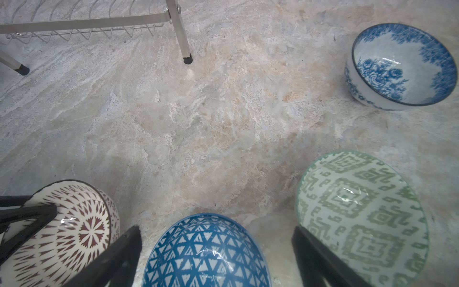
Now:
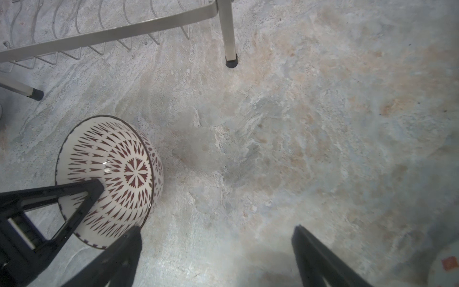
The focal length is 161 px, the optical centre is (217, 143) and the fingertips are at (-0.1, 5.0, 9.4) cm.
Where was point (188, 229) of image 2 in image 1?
[139, 177]
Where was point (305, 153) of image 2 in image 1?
[232, 123]
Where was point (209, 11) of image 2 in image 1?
[165, 17]
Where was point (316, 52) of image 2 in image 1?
[246, 59]
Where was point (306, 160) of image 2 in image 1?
[233, 128]
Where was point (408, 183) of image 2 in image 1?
[297, 144]
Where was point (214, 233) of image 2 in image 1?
[160, 179]
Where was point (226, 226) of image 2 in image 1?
[169, 174]
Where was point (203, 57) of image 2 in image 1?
[168, 55]
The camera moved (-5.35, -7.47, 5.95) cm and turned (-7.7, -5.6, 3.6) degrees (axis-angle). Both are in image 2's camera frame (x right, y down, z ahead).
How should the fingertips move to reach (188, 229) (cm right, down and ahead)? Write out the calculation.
In image 1: (139, 177)
Lens distortion: small
Corrected for the turn = (139, 177) rotated by (7.7, 5.6, -3.6) degrees = (160, 158)
Shift in y = 158 − 229 = -71 px
Pixels from centre = 158 − 143 = 15 px
Depth = (focal length × move down − pixels from centre × move ahead) ÷ shift = (161 × (-7.47) − 15 × 5.95) ÷ (-71) = (-1202.67 − 89.25) ÷ (-71) = -1291.92 ÷ (-71) = 18.2 cm
Right of the camera ≈ -3.2 cm
Down from the camera ≈ 9.1 cm
Offset = (right, down, depth) − fingertips = (-3.2, 9.1, 18.2) − (-0.1, 5.0, 9.4) = (-3.1, 4.1, 8.8) cm
Is that point where the fingertips would close? no
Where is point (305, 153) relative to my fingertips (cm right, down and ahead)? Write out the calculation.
In image 1: (232, 123)
Lens distortion: small
Corrected for the turn = (232, 123) rotated by (7.7, 5.6, -3.6) degrees = (247, 99)
Shift in x = 247 − 305 = -58 px
Pixels from centre = 247 − 217 = 30 px
Depth = (focal length × move right − pixels from centre × move ahead) ÷ shift = (161 × (-5.35) − 30 × 5.95) ÷ (-58) = (-861.35 − 178.5) ÷ (-58) = -1039.85 ÷ (-58) = 17.9 cm
Right of the camera = (x − centre x) × depth ÷ focal length = (305 − 217) × 17.9 ÷ 161 = 9.8 cm
Down from the camera = (y − centre y) × depth ÷ focal length = (153 − 143) × 17.9 ÷ 161 = 1.1 cm
Offset = (right, down, depth) − fingertips = (9.8, 1.1, 17.9) − (-0.1, 5.0, 9.4) = (9.9, -3.9, 8.5) cm
Is that point where the fingertips would close? no
